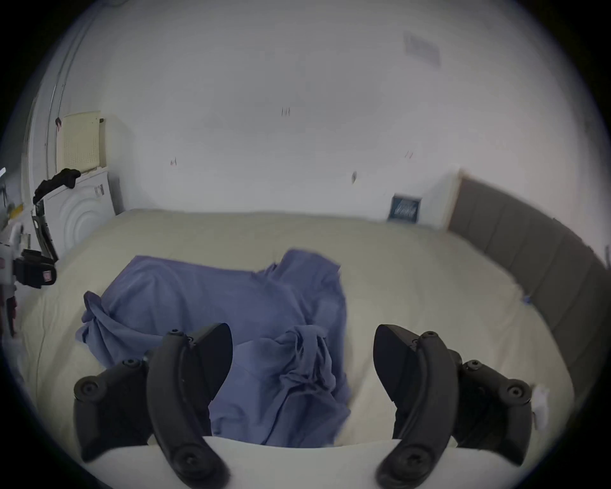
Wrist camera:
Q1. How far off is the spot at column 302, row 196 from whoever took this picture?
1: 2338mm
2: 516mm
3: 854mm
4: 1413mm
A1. 3

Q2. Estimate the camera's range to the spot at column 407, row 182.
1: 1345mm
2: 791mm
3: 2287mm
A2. 2

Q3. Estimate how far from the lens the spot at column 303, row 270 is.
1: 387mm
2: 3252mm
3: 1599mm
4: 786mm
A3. 1

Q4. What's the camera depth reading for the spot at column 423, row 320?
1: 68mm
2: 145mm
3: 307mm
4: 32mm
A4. 3

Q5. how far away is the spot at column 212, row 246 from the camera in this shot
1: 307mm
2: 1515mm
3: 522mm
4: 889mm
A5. 3

